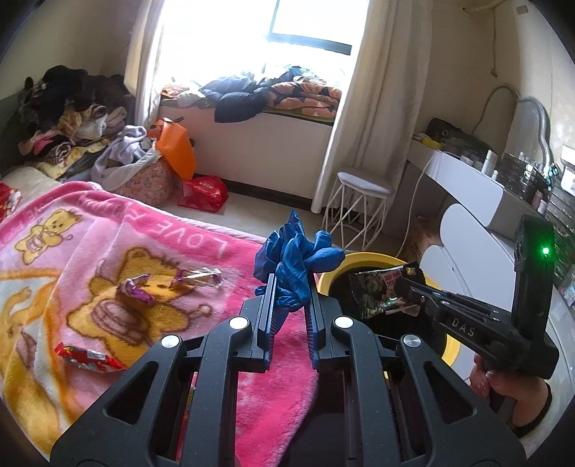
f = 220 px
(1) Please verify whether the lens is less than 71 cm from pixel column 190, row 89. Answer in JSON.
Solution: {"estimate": false}
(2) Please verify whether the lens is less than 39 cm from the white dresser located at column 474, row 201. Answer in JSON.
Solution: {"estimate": false}
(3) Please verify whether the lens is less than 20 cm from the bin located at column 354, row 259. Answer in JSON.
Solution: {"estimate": false}
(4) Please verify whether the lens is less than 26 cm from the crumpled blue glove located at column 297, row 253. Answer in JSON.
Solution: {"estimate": true}
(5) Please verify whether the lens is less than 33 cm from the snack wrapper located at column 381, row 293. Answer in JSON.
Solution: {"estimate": true}
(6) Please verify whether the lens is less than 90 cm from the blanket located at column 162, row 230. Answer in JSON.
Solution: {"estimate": true}
